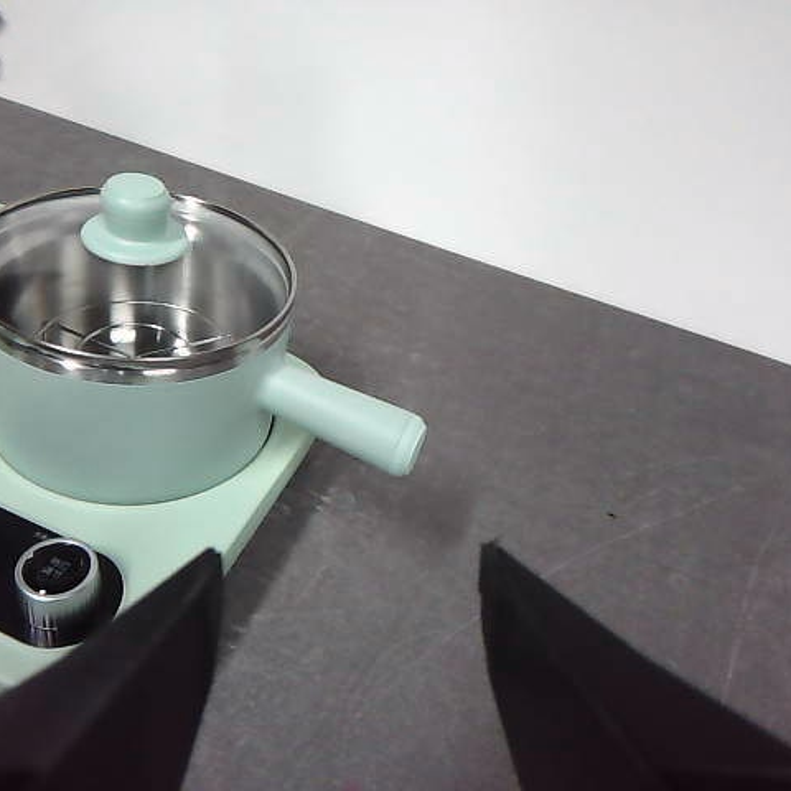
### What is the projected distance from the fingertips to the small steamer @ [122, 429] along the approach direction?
Estimated 20.3 centimeters.

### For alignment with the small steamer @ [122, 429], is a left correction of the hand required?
yes

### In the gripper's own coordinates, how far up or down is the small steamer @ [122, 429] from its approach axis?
It's 6.4 centimeters down in the gripper's frame.

